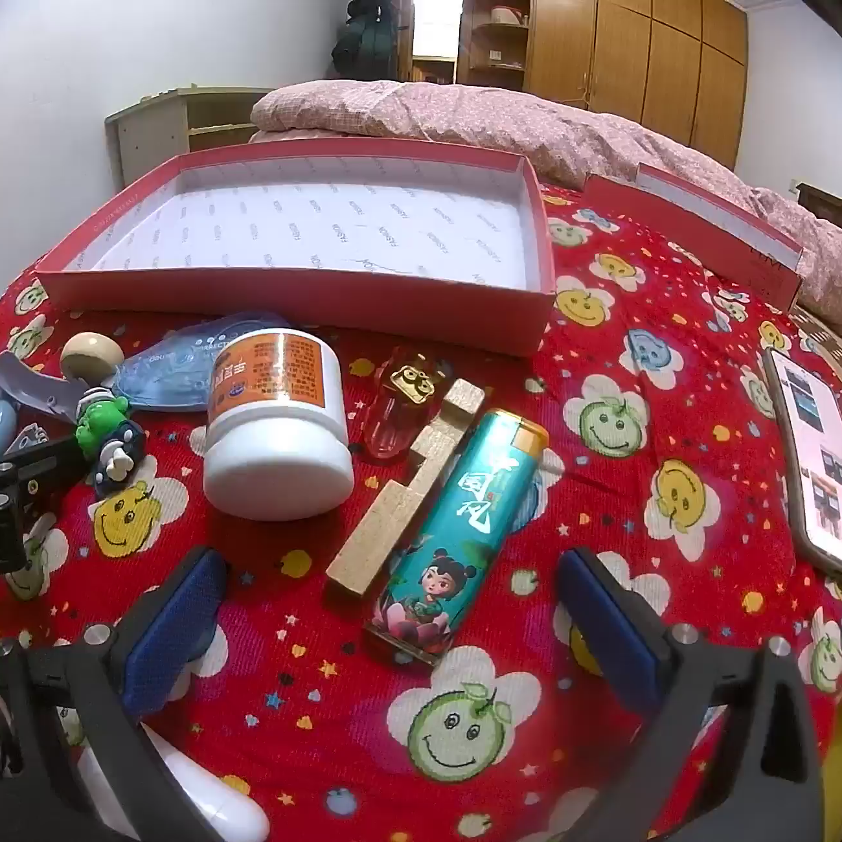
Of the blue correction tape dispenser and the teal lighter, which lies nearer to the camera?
the teal lighter
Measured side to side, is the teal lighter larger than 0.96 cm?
yes
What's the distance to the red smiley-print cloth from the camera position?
about 15.4 cm
